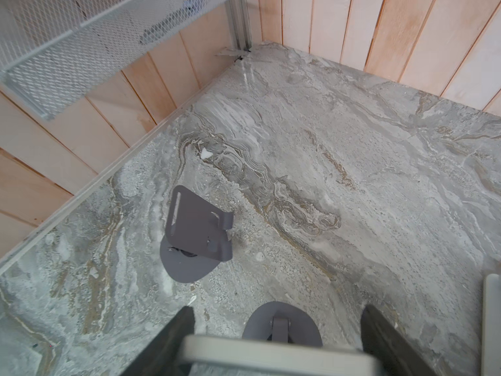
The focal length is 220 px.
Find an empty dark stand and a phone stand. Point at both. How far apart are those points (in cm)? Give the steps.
Empty dark stand: pixel (194, 234), depth ≈ 22.4 cm
Phone stand: pixel (281, 322), depth ≈ 22.3 cm
Difference in the image plane ≈ 12.2 cm
Depth difference = 22.4 - 22.3 = 0.1 cm
Distance = √(difference in the image plane² + depth difference²) = √(12.2² + 0.1²) = 12.2 cm
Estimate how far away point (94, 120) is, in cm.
36.7
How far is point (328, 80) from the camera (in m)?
0.420
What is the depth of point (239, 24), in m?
0.489
